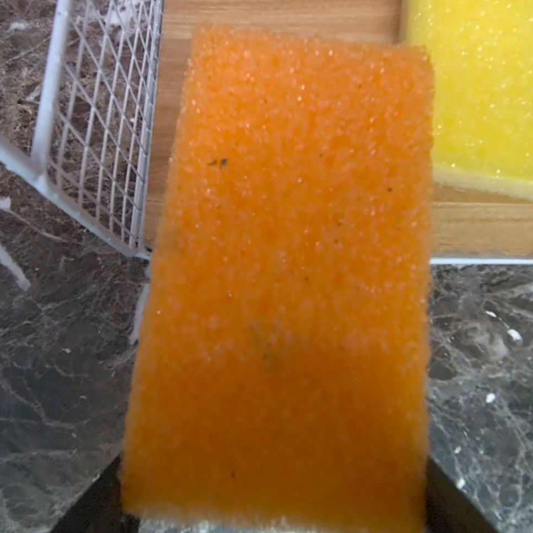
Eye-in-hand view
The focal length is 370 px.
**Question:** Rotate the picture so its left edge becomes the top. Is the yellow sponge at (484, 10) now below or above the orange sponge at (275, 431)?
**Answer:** below

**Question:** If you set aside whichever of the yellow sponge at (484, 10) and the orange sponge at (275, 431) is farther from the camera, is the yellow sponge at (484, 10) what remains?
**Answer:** no

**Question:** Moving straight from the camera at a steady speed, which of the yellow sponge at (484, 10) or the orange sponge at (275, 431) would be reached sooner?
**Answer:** the orange sponge

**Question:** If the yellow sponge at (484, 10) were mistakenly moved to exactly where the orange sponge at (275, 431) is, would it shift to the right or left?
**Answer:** left

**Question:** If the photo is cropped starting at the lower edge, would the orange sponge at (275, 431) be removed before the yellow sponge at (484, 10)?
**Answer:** yes

